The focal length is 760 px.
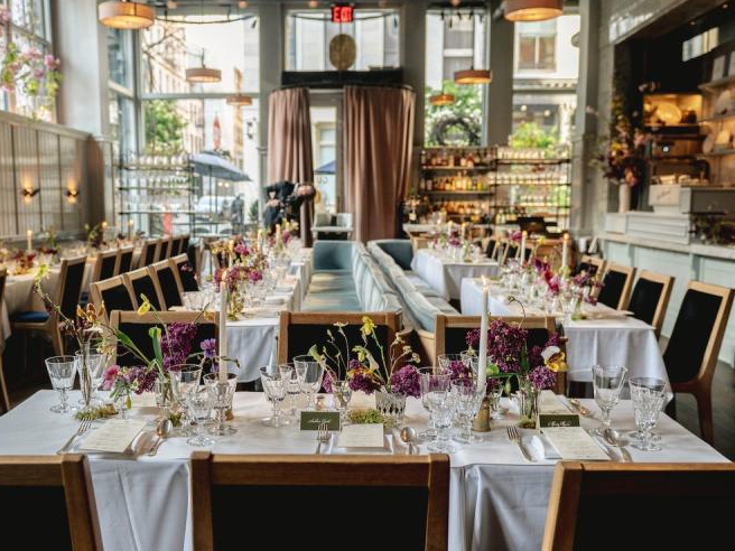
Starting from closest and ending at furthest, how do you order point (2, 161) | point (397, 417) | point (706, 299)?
point (397, 417) < point (706, 299) < point (2, 161)

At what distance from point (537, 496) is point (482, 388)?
38cm

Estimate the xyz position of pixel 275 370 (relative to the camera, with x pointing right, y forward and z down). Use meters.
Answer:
(-0.27, 2.21, 0.28)

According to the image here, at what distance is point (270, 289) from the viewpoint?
16.8 ft

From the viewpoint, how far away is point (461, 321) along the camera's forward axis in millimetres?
2924

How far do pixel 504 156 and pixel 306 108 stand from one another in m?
3.58

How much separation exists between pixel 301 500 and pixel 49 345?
20.6 ft

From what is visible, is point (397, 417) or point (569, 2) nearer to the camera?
point (397, 417)

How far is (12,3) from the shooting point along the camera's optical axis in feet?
33.7

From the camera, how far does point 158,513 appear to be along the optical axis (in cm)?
182

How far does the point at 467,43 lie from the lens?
47.2 ft

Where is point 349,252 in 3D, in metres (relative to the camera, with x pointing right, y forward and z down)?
(-0.24, 9.66, -0.29)

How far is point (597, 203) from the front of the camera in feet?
35.3

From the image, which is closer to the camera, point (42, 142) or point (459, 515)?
point (459, 515)

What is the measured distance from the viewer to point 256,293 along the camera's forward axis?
189 inches

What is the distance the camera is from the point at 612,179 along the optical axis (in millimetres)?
9861

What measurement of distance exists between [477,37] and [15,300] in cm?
1080

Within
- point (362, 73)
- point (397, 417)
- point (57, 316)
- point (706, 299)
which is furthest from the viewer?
point (362, 73)

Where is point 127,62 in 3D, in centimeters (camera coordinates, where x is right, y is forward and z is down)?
(-452, 1413, -401)

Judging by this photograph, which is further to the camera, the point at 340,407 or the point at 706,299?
the point at 706,299

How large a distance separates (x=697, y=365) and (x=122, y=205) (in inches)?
401

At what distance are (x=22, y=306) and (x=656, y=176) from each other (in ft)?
25.9

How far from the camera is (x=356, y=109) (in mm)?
13344
